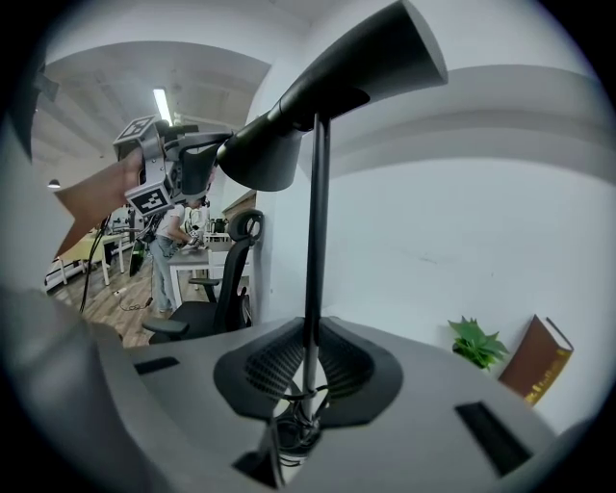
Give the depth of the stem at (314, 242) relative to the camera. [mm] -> Somewhere near 100 millimetres.
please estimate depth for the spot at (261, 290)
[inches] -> The depth is 32.1 inches.
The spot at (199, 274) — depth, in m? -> About 2.073 metres.
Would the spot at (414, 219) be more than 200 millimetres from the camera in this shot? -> yes
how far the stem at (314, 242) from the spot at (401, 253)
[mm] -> approx 414 millimetres
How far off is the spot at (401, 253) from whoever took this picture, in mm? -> Maybe 403 millimetres.
